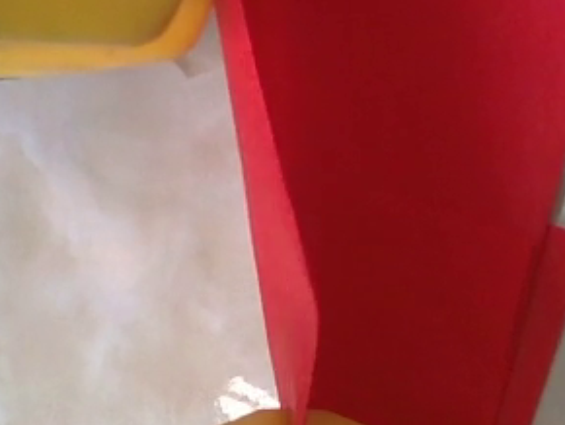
Operator: Let me know the depth of the spot at pixel 367,375.
Robot: About 3.9 inches.
Operator: Hey, which is nearer the camera, the spot at pixel 470,410 or the spot at pixel 180,84?
Robot: The nearer one is the spot at pixel 470,410.
Operator: dist the spot at pixel 145,205 to the spot at pixel 367,375?
Robot: It comes to 1.9 inches.
